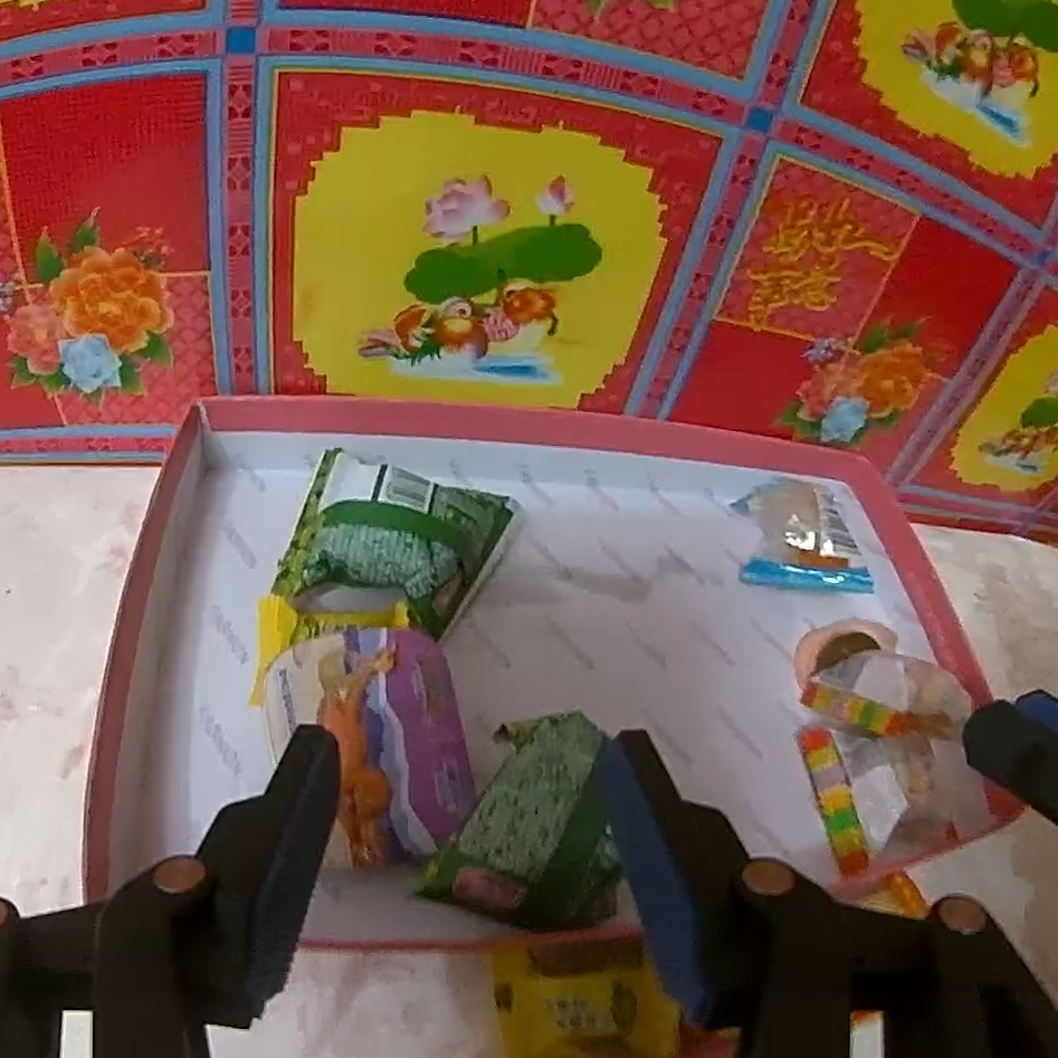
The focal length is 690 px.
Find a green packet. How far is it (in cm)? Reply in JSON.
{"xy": [380, 537], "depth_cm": 19.6}
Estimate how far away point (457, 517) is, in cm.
20.6
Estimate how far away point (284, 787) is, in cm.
9.8
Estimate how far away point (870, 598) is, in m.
0.257
